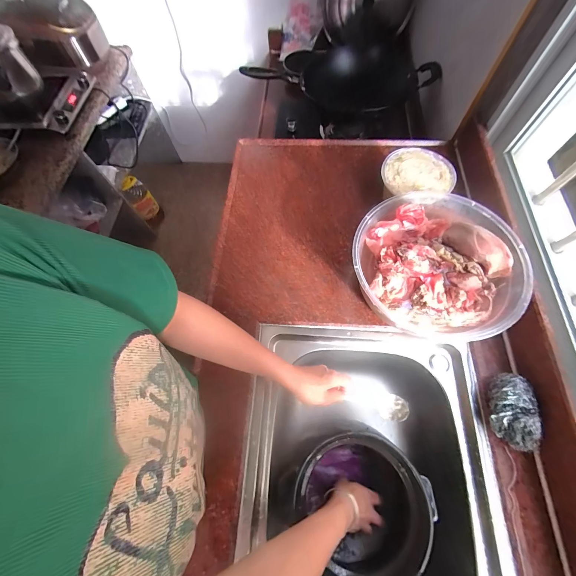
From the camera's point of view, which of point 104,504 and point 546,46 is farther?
point 546,46

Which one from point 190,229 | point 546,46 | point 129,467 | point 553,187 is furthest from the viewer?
point 190,229

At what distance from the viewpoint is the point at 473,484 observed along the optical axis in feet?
1.401

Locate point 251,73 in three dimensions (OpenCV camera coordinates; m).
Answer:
(-0.115, -0.674, 0.833)

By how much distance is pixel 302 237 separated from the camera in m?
0.603

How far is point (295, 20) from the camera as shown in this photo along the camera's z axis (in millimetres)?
1050

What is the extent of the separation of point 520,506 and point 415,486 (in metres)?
0.146

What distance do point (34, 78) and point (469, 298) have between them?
4.814 ft

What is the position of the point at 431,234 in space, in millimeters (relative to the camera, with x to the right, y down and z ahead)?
(279, -104, 517)

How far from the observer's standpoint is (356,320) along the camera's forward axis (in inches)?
20.71

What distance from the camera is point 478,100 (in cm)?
61.1

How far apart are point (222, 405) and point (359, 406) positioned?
331 millimetres

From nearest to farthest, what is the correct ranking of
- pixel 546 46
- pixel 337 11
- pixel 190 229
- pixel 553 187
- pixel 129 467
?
1. pixel 129 467
2. pixel 546 46
3. pixel 553 187
4. pixel 337 11
5. pixel 190 229

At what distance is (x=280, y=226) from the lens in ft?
2.049

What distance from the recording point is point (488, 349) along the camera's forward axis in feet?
1.601

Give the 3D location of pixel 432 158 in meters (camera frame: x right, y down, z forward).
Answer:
(0.312, -0.278, 0.570)

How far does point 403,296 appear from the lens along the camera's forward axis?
1.532 feet

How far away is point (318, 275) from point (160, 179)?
5.181ft

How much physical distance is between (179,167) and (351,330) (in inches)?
68.81

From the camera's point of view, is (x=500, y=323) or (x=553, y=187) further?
(x=553, y=187)

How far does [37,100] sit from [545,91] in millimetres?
1545

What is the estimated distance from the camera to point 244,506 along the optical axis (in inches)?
16.44

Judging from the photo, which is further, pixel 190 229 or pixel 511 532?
pixel 190 229
